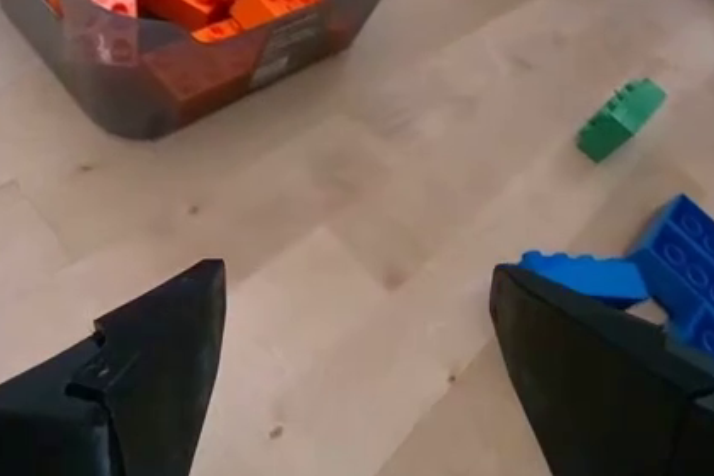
Prompt: Nudging the green block at (628, 111) so it sits nearer the image's vertical centre line means moving it which way, left or right?
Response: left

Prompt: The green block at (628, 111) should sit in the middle of the final image. Adding canvas is not allowed, only trimming: which side, right or left?
Response: left

